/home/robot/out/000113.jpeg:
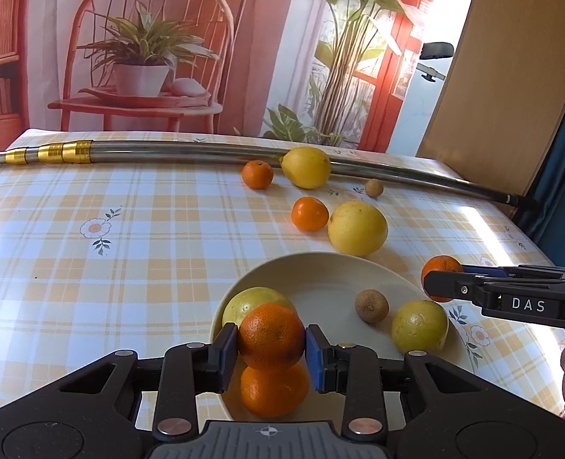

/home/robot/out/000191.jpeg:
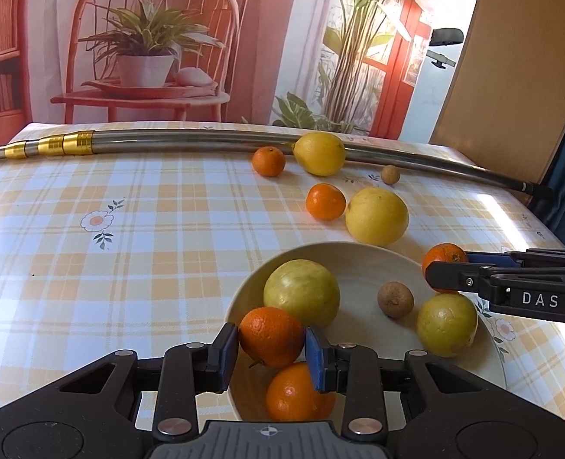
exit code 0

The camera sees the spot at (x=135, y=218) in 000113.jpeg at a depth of 30 centimeters.
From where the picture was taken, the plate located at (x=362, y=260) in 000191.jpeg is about 25 centimeters away.
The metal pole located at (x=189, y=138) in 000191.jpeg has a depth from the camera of 38 centimeters.
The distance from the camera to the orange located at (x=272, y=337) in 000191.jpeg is 14 centimeters.
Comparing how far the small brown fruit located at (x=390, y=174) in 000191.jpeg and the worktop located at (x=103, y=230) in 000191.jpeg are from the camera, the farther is the small brown fruit.
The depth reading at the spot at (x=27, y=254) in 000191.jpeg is 21 centimeters.
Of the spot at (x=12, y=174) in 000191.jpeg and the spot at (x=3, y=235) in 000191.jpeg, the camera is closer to the spot at (x=3, y=235) in 000191.jpeg.
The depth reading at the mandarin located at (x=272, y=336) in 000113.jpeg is 13 centimeters.
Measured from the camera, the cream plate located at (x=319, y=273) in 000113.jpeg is 27 centimeters away.
